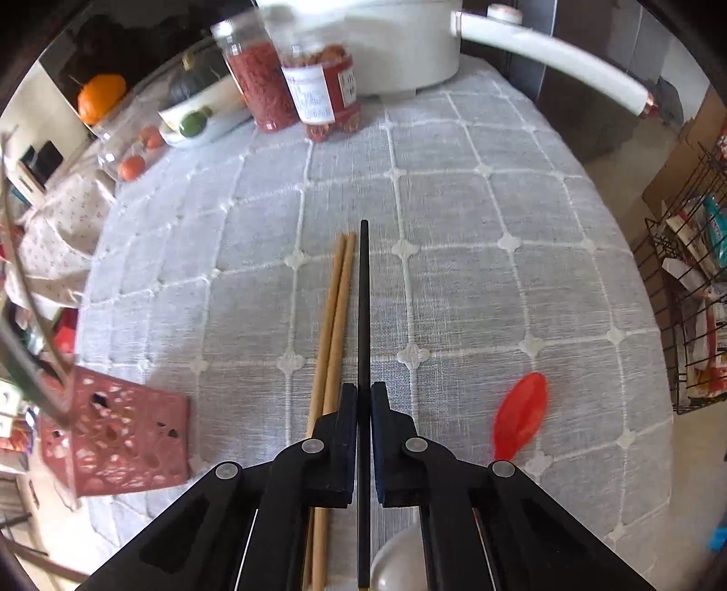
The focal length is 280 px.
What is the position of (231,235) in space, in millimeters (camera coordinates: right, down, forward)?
(-107, -67, 199)

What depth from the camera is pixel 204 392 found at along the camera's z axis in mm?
163

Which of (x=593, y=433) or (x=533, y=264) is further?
(x=533, y=264)

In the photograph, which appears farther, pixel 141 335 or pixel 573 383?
pixel 141 335

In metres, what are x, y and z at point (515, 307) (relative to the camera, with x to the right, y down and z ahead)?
(0.090, -0.007, 0.150)

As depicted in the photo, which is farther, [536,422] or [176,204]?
[176,204]

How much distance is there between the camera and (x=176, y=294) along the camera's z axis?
0.191 meters

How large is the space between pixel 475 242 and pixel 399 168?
8.5 centimetres

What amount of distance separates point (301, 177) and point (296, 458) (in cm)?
21.1

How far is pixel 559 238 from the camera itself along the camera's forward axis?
158 mm

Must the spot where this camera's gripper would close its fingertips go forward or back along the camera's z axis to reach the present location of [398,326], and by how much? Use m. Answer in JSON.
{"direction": "forward", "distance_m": 0.030}

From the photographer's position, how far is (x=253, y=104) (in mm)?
201

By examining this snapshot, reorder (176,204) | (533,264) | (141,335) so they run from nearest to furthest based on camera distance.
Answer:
(533,264), (141,335), (176,204)

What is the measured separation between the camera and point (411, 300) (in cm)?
16.2

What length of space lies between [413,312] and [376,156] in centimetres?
13.8

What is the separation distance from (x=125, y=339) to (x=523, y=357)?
31.6 cm

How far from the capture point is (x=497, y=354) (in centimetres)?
14.4

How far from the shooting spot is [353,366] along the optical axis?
6.12 inches

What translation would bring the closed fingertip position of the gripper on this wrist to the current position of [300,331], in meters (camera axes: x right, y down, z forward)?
(-0.040, -0.030, 0.038)

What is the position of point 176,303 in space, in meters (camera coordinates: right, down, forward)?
(-0.153, -0.013, 0.189)

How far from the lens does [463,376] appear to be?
14.4 centimetres

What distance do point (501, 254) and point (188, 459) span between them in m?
0.254

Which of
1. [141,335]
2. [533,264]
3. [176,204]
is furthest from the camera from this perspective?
[176,204]

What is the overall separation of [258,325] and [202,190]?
171 millimetres

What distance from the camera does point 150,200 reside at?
0.793 ft

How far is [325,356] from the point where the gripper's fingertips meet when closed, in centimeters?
3.9

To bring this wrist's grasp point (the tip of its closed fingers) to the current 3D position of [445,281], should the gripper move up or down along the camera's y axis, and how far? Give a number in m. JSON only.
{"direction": "up", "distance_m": 0.059}
